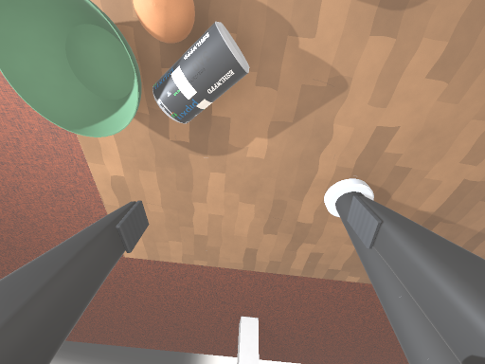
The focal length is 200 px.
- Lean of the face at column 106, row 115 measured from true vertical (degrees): 33 degrees
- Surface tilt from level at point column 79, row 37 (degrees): 0 degrees
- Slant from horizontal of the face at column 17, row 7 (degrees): 65 degrees
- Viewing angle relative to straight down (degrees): 36 degrees
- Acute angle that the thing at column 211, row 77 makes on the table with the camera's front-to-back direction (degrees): 49 degrees
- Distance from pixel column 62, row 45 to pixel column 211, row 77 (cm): 23 centimeters
